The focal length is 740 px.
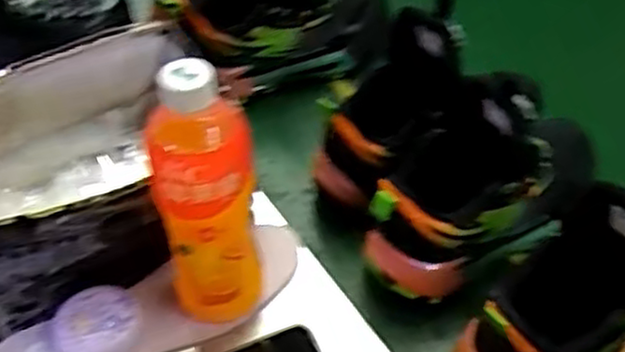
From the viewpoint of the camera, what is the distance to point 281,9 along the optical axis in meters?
0.74

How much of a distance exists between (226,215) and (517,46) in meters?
1.19

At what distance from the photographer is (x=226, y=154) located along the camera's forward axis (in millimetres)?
454

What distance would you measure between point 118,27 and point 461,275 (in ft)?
1.17

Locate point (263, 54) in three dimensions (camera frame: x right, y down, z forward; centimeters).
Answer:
(-5.0, -12.4, 76.2)

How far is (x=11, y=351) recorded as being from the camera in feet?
1.83

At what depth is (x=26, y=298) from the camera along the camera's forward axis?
55.4 cm

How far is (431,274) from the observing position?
592 mm

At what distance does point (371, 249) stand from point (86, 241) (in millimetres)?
218

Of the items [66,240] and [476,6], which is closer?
[66,240]

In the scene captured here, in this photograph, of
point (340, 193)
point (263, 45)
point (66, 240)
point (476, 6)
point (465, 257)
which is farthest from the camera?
point (476, 6)

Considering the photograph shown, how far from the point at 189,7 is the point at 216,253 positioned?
0.31m

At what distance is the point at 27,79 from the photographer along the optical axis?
611mm

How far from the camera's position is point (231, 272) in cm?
53.5

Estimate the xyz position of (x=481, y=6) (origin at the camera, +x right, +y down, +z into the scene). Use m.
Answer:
(0.341, -0.343, 1.486)

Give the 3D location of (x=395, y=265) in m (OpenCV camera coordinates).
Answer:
(0.066, 0.071, 0.589)

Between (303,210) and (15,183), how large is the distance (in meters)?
0.25

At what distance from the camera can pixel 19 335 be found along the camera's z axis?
566mm

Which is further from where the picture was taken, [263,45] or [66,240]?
[263,45]

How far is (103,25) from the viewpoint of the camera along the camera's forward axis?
649mm

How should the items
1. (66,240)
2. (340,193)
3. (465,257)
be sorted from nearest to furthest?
1. (66,240)
2. (465,257)
3. (340,193)

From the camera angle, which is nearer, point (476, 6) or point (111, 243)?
point (111, 243)
